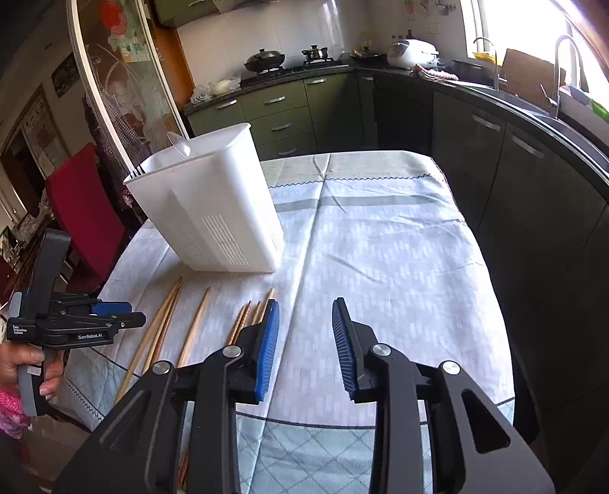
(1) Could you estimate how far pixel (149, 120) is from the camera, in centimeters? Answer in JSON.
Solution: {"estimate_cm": 91.0}
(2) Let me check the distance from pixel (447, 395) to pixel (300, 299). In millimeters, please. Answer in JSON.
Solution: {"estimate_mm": 194}
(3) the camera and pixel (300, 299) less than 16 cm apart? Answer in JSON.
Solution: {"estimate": false}
